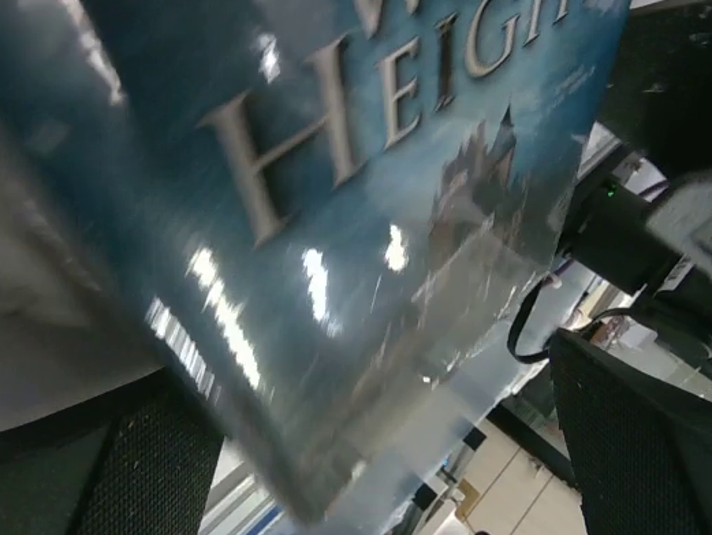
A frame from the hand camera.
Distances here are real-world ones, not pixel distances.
**Question:** distance between point column 574, row 4 and point column 678, row 2?
**Answer:** 8.2 cm

**Question:** Find the depth of point column 507, row 148.
**Answer:** 13.9 cm

**Question:** Measure the straight-line distance from point column 161, row 424 to point column 440, row 38.
**Answer:** 8.9 cm

